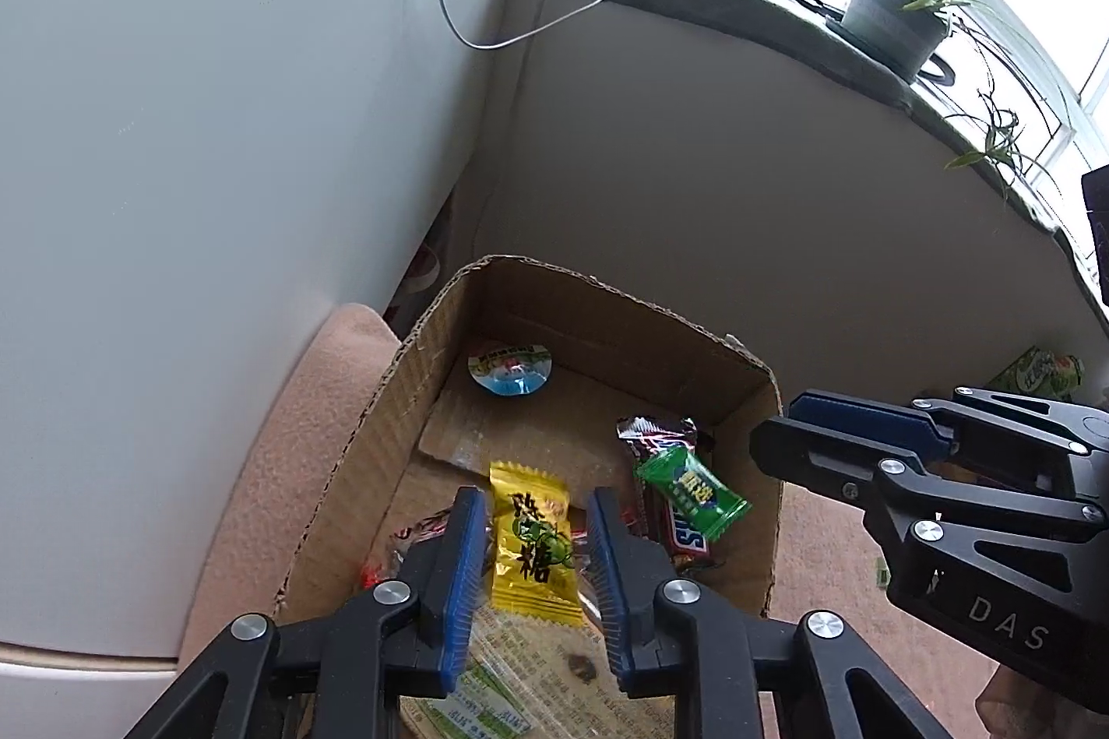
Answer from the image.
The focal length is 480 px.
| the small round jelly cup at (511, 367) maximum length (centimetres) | 4.0 |
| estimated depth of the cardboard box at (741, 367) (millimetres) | 229 |
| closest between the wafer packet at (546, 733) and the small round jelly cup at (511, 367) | wafer packet |
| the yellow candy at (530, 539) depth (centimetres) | 11.5 |
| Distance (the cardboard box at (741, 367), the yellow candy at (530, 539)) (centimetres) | 16.2 |
